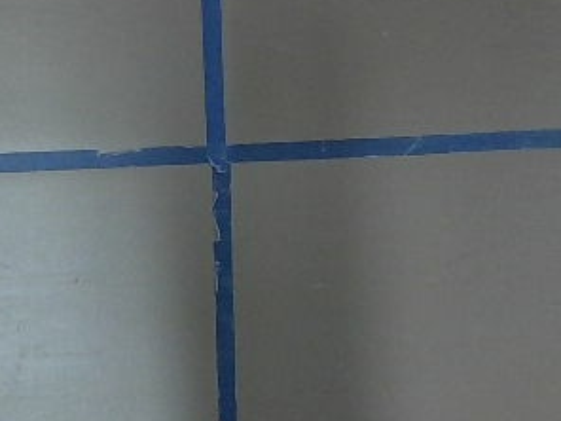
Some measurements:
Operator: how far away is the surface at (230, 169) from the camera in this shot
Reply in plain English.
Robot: Looks like 46.5 cm.
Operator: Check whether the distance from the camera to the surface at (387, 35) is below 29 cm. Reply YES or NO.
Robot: NO
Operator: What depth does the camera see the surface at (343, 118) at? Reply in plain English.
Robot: Looks like 47.0 cm.
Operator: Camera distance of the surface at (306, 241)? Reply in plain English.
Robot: Roughly 47.8 cm.
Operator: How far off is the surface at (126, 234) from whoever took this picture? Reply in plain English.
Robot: 46.2 cm.
